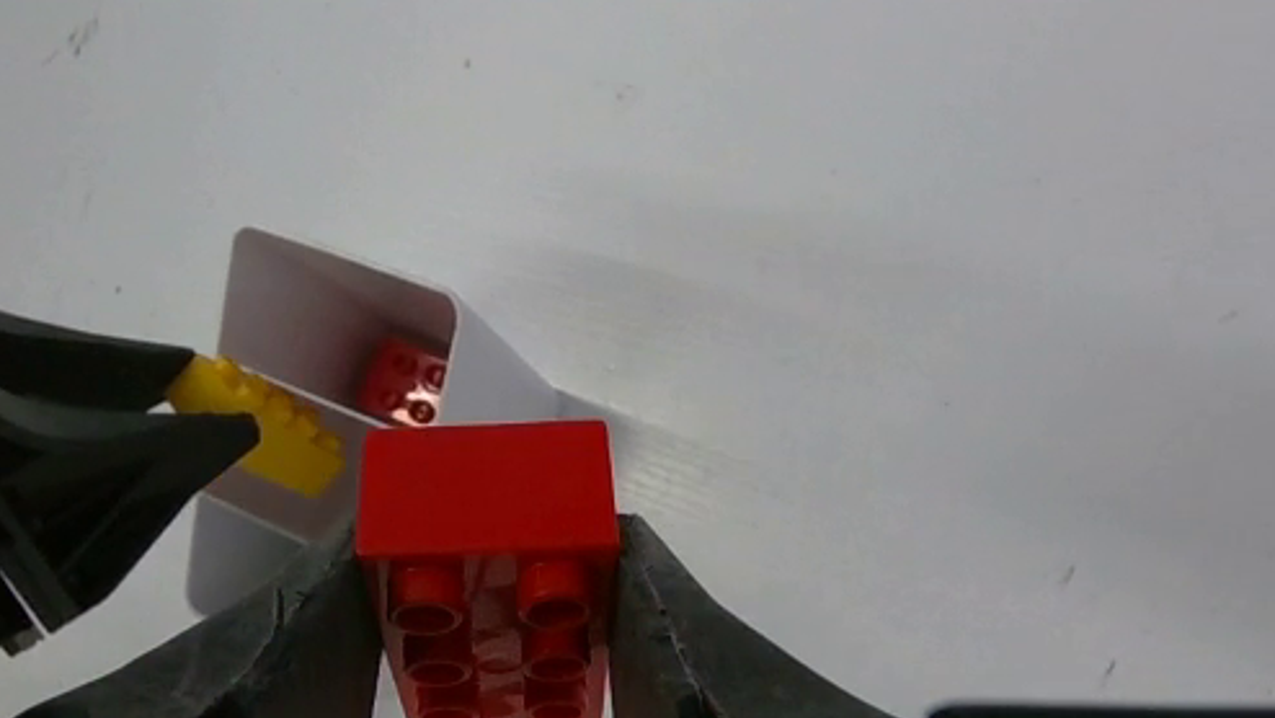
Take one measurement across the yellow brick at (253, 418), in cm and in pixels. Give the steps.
Physical size ≈ 6.6 cm
Edge pixels: (191, 362), (328, 484)
Size in the image = √((328 - 191)² + (484 - 362)²) = 183 px
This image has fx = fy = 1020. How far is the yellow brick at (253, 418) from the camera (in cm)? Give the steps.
Distance = focal length · physical size / size in the image = 1020 · 6.6 / 183 = 36.8 cm
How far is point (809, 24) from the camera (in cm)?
44.8
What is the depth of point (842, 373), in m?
0.415
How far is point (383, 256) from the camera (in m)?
0.490
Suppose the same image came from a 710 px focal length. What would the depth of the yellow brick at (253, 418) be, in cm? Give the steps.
Distance = focal length · physical size / size in the image = 710 · 6.6 / 183 = 25.6 cm
